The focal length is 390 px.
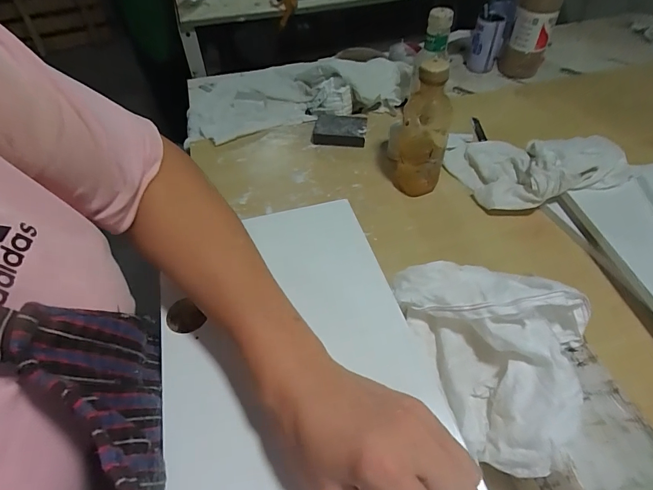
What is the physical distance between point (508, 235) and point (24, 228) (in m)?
0.600

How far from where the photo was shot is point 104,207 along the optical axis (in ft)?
0.859

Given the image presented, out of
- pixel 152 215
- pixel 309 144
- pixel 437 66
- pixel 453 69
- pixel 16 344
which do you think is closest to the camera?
pixel 16 344

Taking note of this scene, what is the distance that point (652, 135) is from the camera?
2.432 feet

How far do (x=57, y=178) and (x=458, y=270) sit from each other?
1.086 feet

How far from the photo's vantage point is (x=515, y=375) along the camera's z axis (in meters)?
0.328

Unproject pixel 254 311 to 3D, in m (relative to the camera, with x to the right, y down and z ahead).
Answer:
(-0.046, 0.043, 0.252)

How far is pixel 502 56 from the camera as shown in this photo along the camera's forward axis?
0.930 m

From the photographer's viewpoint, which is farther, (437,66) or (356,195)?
(356,195)

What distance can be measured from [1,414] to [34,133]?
0.137 m

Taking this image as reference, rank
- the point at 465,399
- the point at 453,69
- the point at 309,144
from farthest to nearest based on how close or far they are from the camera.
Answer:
the point at 453,69
the point at 309,144
the point at 465,399

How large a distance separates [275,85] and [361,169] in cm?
35.1

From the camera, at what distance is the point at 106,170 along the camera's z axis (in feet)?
0.794

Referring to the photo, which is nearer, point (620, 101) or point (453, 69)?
point (620, 101)

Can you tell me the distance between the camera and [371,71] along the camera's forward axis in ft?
2.761

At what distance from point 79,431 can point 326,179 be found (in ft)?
1.793

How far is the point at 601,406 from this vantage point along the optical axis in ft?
1.088

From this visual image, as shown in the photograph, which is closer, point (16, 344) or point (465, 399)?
point (16, 344)

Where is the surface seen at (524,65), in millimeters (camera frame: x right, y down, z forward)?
(467, -423, 918)

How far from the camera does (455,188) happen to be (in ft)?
2.176

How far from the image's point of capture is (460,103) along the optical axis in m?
0.831

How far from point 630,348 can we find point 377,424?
0.449 m

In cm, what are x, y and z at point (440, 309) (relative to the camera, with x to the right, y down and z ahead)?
(10.6, 6.0, 36.2)
